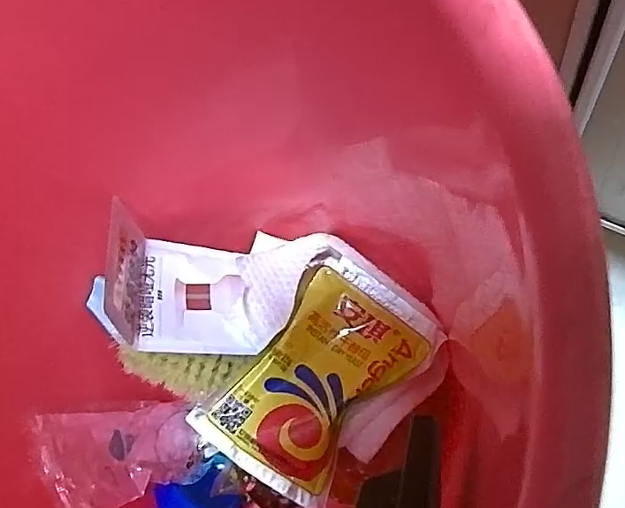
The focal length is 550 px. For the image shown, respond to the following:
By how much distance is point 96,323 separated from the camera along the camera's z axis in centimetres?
18.6

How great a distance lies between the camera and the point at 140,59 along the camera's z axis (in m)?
0.14

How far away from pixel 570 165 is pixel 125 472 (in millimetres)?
180

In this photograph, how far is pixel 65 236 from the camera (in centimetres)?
17.9

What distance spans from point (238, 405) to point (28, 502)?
0.308 ft

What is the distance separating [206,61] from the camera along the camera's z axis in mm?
135

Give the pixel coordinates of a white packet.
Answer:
(181, 299)

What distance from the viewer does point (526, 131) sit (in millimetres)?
57

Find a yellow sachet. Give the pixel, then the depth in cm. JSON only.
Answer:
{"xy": [323, 379], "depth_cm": 15.4}

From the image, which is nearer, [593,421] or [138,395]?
[593,421]

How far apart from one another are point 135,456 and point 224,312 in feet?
0.21

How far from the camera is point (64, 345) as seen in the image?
0.600 feet

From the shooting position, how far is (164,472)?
177 millimetres

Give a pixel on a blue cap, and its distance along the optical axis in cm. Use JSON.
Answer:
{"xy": [194, 507], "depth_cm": 17.4}

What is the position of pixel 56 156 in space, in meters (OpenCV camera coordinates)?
(-0.088, -0.033, 0.166)

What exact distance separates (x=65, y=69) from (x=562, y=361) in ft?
0.51

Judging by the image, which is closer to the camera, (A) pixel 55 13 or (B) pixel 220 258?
(A) pixel 55 13

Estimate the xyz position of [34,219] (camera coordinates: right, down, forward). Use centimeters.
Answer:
(-10.0, -1.3, 17.3)

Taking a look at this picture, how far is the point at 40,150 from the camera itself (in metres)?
0.16

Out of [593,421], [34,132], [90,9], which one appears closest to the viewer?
[593,421]
